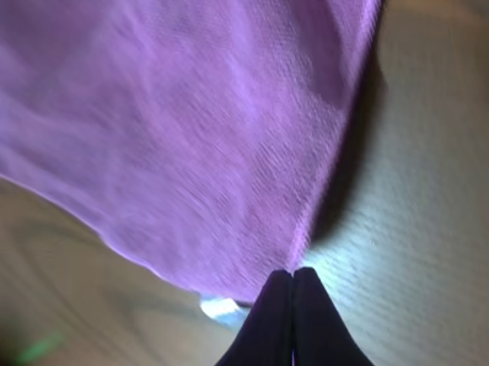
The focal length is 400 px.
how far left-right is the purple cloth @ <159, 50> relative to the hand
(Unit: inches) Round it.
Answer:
3 in left
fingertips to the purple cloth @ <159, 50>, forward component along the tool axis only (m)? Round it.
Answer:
0.14 m
